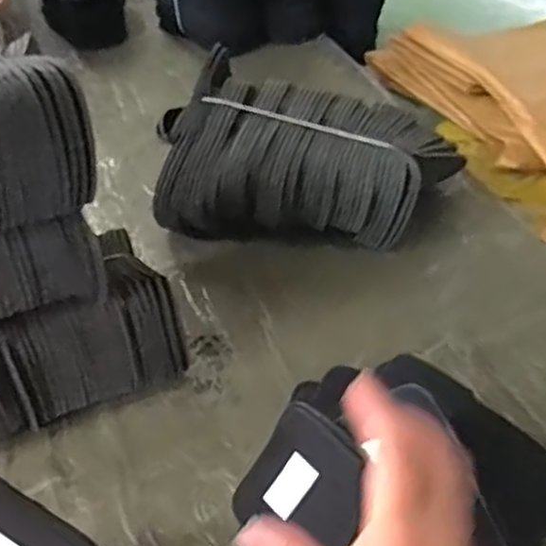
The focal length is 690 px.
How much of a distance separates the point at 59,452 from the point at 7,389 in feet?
0.204

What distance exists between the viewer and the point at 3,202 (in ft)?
1.297

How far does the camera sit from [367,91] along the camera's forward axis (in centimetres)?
84.6

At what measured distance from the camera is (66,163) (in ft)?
1.328

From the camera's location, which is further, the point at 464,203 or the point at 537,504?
the point at 464,203

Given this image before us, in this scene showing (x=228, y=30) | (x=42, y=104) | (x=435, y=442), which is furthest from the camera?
(x=228, y=30)

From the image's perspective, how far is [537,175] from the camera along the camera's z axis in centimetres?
73.5

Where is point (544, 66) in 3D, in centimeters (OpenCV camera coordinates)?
(32.4, -24.7, 83.1)

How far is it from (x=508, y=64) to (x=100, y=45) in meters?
0.525

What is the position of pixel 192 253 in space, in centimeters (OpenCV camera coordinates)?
(-7.7, -1.8, 64.9)

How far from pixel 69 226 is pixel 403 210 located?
0.305 metres

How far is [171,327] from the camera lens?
51.6cm

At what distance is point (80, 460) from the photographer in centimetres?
49.9

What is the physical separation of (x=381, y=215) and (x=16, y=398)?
13.27 inches

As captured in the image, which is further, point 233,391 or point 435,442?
point 233,391

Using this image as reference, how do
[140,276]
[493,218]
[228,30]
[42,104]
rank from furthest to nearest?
[228,30], [493,218], [140,276], [42,104]

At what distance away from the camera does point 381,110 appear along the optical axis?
25.88 inches

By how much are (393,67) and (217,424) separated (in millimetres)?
548

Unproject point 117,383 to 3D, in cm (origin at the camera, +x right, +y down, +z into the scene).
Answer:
(-11.7, 8.3, 51.3)

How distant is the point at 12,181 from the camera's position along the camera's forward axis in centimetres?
39.2

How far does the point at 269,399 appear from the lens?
1.759 feet

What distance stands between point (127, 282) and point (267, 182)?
0.553 feet

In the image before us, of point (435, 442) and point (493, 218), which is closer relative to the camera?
point (435, 442)
